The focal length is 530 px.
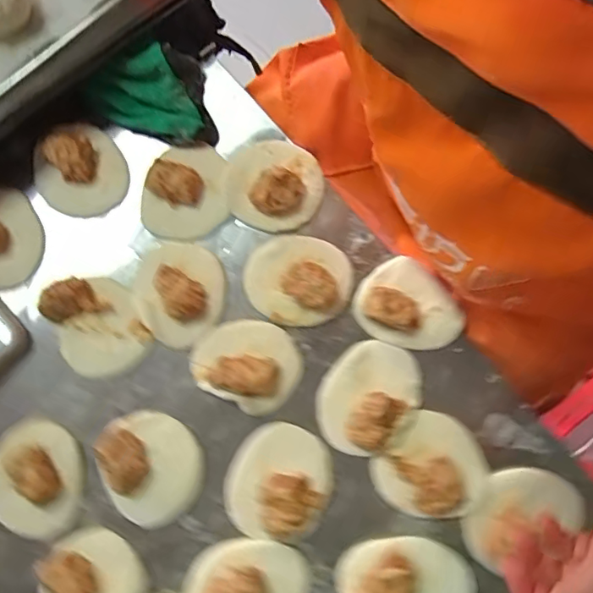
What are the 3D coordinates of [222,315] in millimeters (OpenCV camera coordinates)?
(-68, 18, 487)

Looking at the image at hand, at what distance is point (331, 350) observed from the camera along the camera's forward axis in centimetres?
48.6

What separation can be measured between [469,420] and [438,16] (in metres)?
0.343

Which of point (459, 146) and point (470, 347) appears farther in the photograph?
point (470, 347)

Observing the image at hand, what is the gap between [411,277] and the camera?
48.4 cm

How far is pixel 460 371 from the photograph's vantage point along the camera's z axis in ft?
1.573

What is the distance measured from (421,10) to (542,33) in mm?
60

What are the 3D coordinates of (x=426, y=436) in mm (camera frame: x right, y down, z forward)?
(114, 122, 463)

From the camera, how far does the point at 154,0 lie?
479 mm

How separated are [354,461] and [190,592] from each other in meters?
0.175

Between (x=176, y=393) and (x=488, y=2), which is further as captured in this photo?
(x=176, y=393)

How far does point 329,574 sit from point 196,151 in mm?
399

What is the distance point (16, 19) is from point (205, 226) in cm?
22.8

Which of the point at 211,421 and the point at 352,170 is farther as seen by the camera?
the point at 352,170

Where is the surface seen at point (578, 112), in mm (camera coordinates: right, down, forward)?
(121, -79, 224)

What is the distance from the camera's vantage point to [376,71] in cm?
32.4

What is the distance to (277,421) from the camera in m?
0.480

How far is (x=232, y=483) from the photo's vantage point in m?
0.466

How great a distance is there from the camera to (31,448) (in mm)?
462

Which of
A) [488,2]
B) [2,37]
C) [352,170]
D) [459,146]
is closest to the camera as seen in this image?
[488,2]

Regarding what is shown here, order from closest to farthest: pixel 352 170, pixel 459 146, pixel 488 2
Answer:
1. pixel 488 2
2. pixel 459 146
3. pixel 352 170

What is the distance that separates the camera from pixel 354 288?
49.1 cm

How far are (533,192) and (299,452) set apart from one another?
29.3cm
